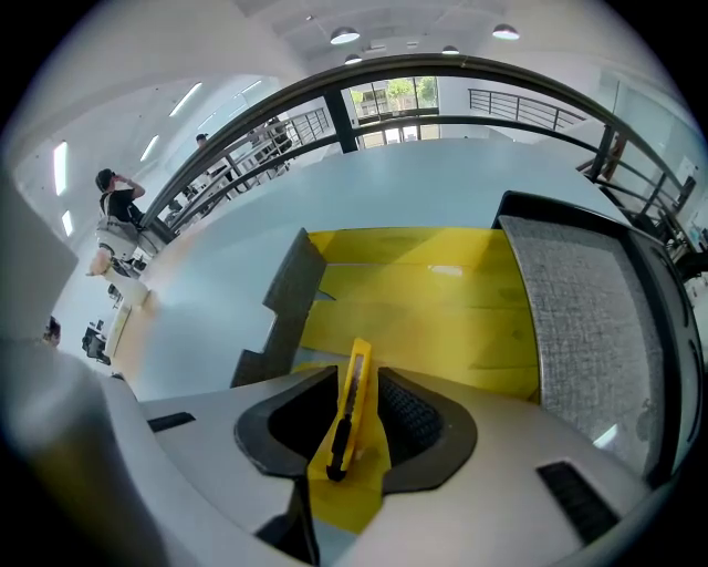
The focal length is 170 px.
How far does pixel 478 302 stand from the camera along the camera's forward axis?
117 mm

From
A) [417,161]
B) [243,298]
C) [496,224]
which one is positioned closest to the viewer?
[496,224]

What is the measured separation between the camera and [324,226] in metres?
0.236

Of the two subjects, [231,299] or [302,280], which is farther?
[231,299]

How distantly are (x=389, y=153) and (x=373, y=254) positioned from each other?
1.166 feet

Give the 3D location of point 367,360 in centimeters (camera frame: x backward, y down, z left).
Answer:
(-11.6, 5.5, -0.9)

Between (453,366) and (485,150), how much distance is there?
47.6 centimetres

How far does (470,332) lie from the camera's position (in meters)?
0.109

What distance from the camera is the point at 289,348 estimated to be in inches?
5.27

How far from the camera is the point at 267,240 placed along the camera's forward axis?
0.265 meters

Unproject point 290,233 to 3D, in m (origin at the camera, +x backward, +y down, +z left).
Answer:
(-0.254, -0.084, 0.104)

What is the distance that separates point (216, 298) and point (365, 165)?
39.7 centimetres

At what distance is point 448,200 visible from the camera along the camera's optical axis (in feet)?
0.649

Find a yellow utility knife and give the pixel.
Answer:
(347,412)

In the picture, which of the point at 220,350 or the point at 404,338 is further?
the point at 220,350

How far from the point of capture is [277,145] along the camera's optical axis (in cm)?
233.1

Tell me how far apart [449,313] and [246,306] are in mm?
231

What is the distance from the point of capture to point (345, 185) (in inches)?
11.56
